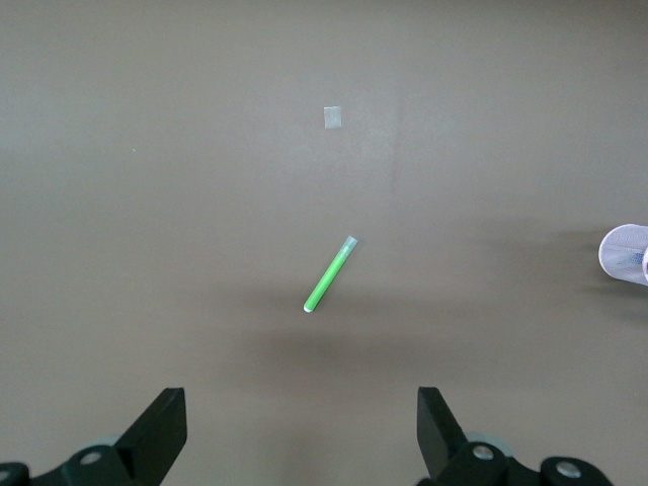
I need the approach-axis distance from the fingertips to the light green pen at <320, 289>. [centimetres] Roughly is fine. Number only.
42

